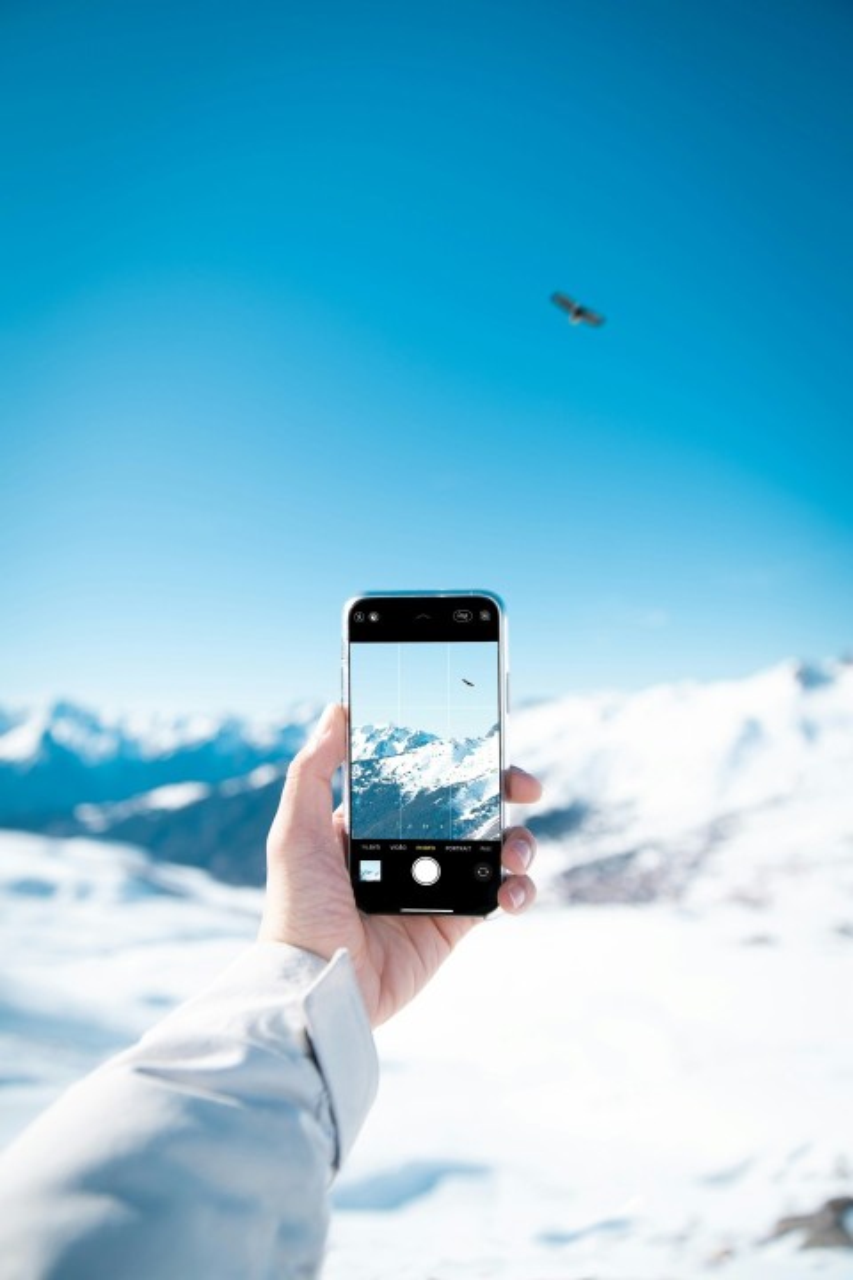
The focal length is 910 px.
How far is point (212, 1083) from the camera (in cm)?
22.4
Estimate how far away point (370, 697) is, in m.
0.402
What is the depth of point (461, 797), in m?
0.394
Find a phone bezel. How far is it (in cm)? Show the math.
Pixel: (502, 690)
Opposite edges: (398, 914), (430, 591)
Size in the image = √((430 − 398)² + (914 − 591)²) = 325 px
True size ≈ 14.6 cm
Distance from the camera = focal length × true size / size in the image = 910 × 14.6 / 325 = 40.9 cm
